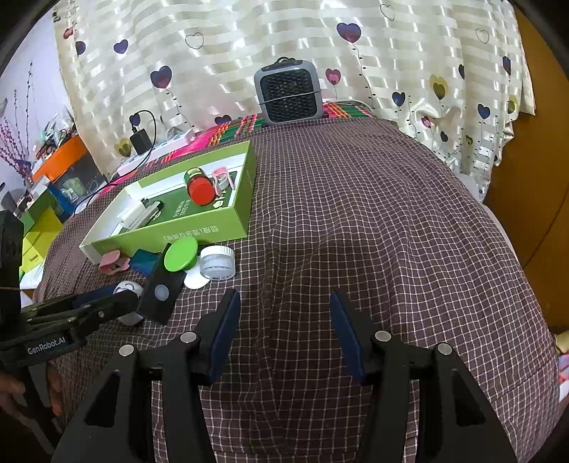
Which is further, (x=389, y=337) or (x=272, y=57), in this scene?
(x=272, y=57)

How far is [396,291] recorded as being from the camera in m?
0.124

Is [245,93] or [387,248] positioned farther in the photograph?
[245,93]

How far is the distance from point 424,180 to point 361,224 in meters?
0.100

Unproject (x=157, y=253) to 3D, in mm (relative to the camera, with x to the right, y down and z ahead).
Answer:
(-130, 15, 200)

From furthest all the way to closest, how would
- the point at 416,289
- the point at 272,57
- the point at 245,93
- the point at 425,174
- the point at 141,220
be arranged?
the point at 245,93, the point at 272,57, the point at 141,220, the point at 425,174, the point at 416,289

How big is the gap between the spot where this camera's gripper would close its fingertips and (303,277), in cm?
2.5

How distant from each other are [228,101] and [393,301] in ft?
1.947

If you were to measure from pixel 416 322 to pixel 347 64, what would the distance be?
58.7 cm

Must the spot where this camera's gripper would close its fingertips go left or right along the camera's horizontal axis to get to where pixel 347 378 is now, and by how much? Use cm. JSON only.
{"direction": "right", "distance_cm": 3.4}

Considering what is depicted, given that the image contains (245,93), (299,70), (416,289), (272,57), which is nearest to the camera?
(416,289)

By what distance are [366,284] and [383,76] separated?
566 millimetres

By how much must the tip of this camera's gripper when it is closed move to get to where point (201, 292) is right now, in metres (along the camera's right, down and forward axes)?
(-0.065, 0.006, 0.031)

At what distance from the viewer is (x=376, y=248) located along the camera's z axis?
6.02 inches

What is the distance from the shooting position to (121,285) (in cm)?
15.7

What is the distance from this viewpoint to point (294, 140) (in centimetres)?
33.0

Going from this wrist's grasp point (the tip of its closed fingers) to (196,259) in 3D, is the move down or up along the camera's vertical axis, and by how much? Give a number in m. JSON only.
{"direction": "up", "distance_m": 0.020}

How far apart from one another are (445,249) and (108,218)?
41.7 cm

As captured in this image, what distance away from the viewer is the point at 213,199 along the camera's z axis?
24.2cm

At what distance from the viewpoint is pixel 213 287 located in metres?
0.162

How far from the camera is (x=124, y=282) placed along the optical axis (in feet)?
0.526

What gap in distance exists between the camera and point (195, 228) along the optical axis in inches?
7.04

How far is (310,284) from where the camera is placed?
14.5 cm

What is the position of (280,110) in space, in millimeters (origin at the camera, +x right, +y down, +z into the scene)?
(-6, -239, 357)

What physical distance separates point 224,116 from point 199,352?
611 mm

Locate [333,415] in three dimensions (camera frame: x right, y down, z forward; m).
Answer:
(0.026, 0.093, 0.085)

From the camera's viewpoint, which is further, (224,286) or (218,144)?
(218,144)
